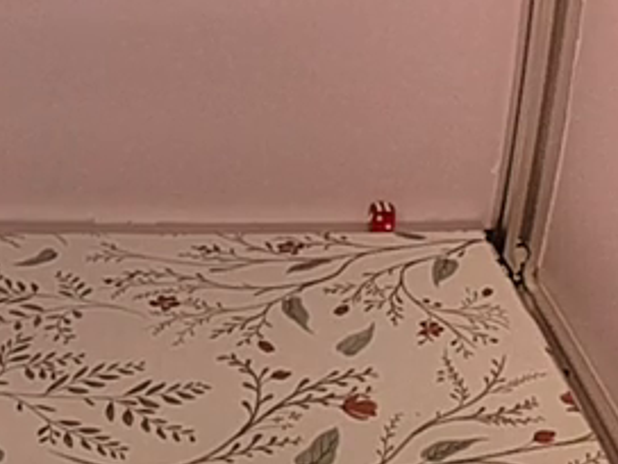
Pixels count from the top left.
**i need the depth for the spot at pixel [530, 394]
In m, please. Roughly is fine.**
0.36 meters

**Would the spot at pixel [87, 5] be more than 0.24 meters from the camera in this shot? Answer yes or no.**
yes

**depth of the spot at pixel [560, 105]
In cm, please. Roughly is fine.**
49 centimeters

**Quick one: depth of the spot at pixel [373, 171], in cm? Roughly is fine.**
53 centimeters

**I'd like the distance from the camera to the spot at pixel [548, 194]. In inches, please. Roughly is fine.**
20 inches

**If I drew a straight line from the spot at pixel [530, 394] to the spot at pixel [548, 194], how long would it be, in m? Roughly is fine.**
0.20 meters

